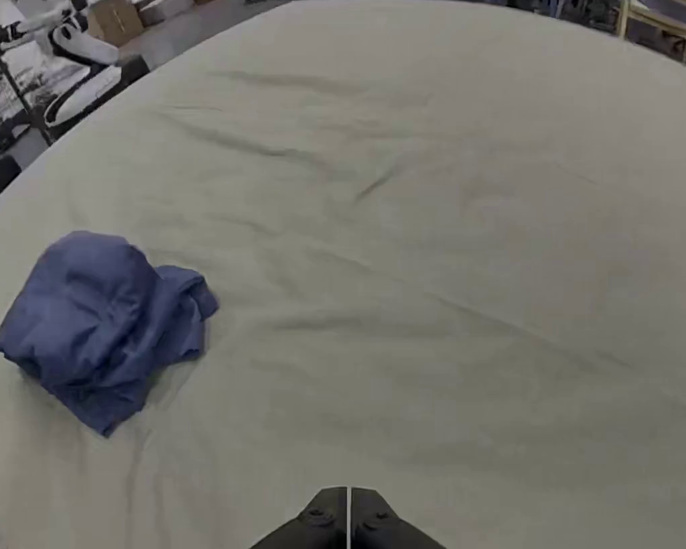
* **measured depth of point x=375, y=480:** 21.4 centimeters
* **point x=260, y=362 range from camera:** 28.4 centimeters
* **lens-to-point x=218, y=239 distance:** 38.3 centimeters
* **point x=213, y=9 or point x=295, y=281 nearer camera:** point x=295, y=281
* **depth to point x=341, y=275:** 32.4 centimeters
